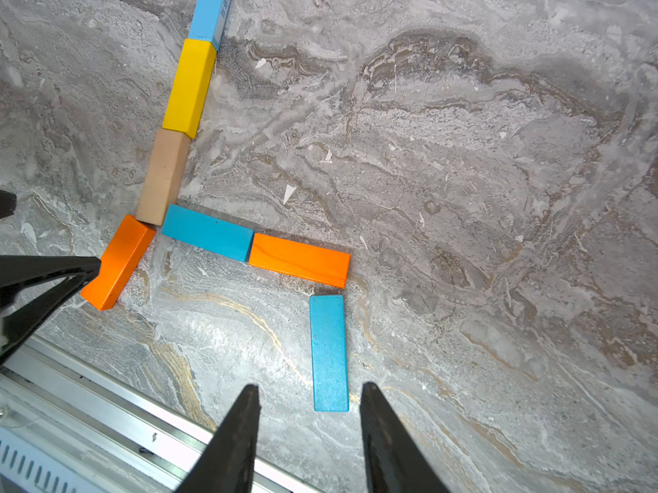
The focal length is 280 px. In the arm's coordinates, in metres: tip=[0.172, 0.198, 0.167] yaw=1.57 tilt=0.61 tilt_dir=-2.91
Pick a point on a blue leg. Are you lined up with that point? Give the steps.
Blue leg: pixel (329, 354)
Going straight down, the gripper lands at: (341, 329)
Gap right in the image ~ -0.011 m
Gap up in the image ~ -0.020 m
Image right, in the arm's axes = (cos(yaw), sin(yaw)) = (cos(1.57), sin(1.57)) = (0.001, 1.000)
Image up, in the arm's axes = (-sin(yaw), cos(yaw)) = (-1.000, 0.001)
Move = gap right * image right + gap up * image up = -0.011 * (0.001, 1.000) + (-0.020) * (-1.000, 0.001) = (0.020, -0.011) m
Target = tip + move = (0.172, 0.198) + (0.020, -0.011) = (0.192, 0.187) m
Distance to move = sqrt(0.020**2 + (-0.011)**2) = 0.023 m
Lined up (within 0.02 m)? 0.023 >= 0.02, so no
